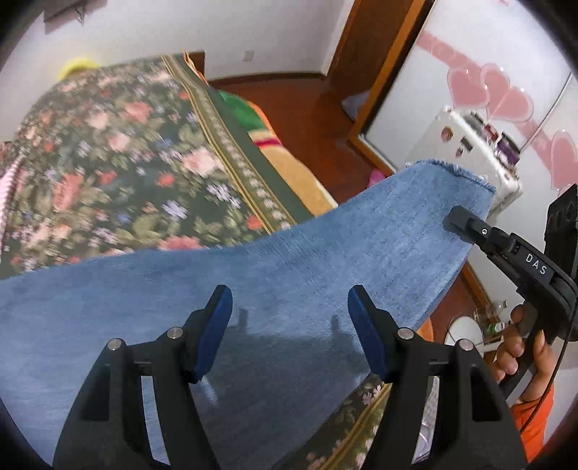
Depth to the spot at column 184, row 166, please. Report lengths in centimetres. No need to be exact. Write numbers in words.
twenty-six centimetres
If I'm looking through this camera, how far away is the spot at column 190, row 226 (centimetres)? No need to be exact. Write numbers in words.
twenty-one centimetres
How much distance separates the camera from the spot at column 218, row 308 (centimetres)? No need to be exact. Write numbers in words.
nine centimetres
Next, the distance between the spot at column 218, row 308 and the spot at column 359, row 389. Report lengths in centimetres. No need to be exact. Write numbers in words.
fifteen centimetres
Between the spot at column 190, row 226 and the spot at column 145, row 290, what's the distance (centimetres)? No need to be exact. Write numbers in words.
ten centimetres
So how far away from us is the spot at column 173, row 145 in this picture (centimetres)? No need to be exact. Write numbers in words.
twenty-seven centimetres
